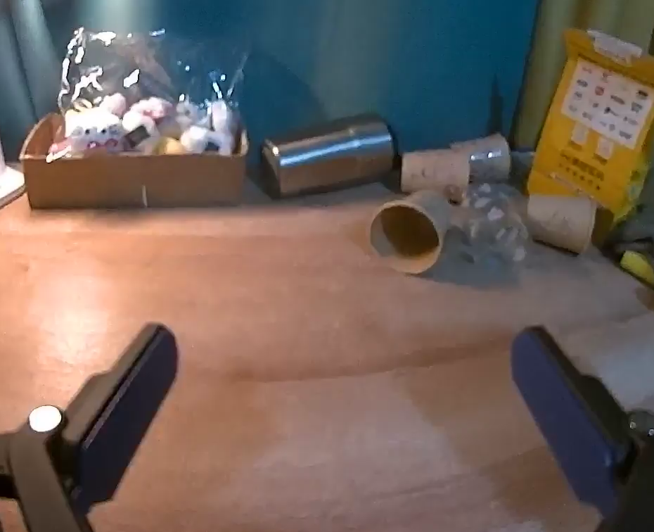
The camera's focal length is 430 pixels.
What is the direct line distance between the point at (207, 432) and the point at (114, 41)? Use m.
Straight line: 0.409 m.
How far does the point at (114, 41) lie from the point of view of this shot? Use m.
I'd say 0.390 m.
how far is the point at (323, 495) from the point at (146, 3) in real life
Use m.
That's roughly 0.500 m.
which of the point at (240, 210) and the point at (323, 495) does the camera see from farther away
The point at (240, 210).
